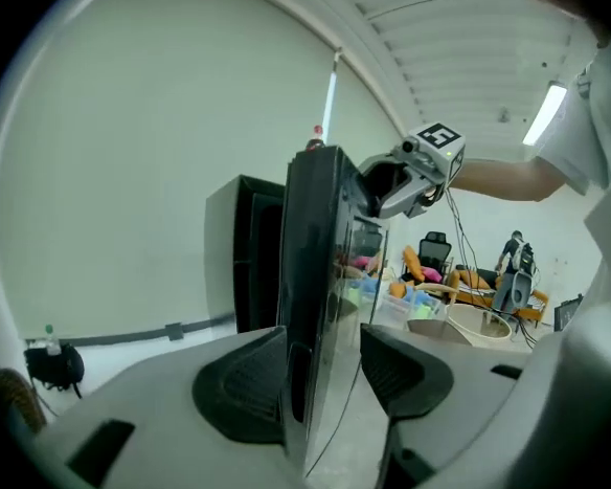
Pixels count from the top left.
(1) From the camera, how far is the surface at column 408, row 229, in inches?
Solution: Approx. 82.5 inches.
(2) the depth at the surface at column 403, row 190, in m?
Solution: Approx. 0.180 meters.
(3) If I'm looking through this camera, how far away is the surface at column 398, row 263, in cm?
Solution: Approx. 220.4 centimeters.
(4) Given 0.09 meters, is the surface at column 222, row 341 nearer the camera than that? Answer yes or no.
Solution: Yes.
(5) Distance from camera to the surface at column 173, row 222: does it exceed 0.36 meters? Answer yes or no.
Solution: Yes.
